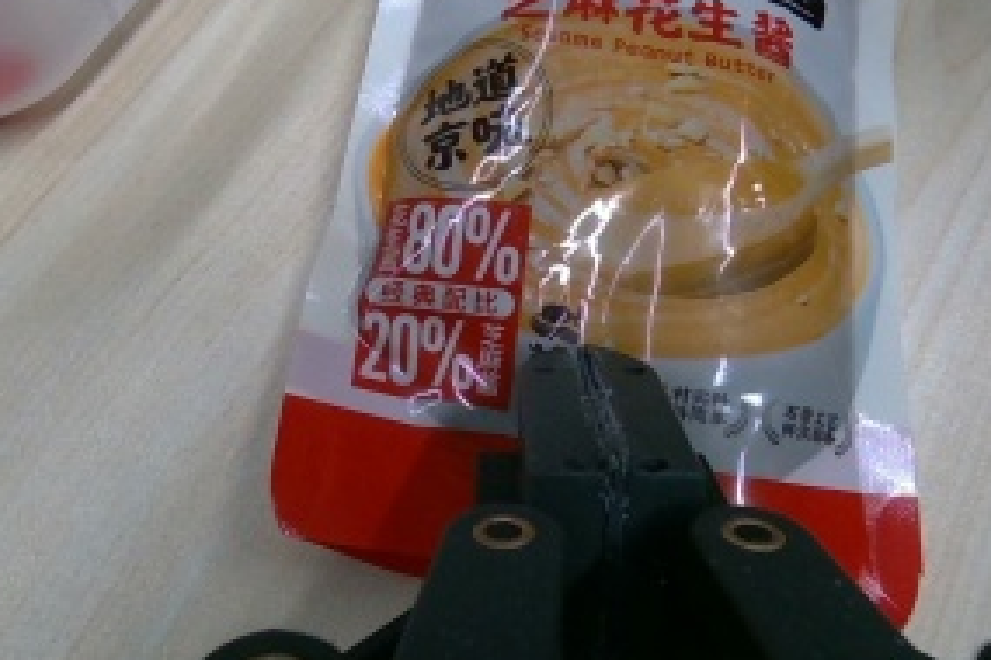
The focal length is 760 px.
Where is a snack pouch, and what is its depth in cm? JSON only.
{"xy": [620, 168], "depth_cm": 10.8}
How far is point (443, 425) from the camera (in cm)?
9.6
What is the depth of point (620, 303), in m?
0.102
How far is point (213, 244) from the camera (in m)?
0.119
